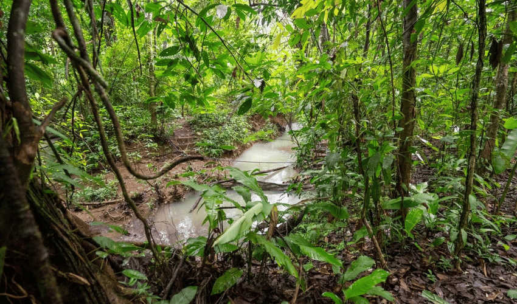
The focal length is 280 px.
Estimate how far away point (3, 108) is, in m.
1.602
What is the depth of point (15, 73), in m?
1.487
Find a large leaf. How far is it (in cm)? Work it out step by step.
Location: (239, 225)
Edges: (213, 245), (262, 205)
Size in the image = √((262 - 213)² + (245 - 205)²) = 63 px
Physical size ≈ 44.4 cm
Distance from the camera = focal length · physical size / size in the image = 280 · 44.4 / 63 = 197.3 cm
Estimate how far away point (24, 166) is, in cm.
147.4
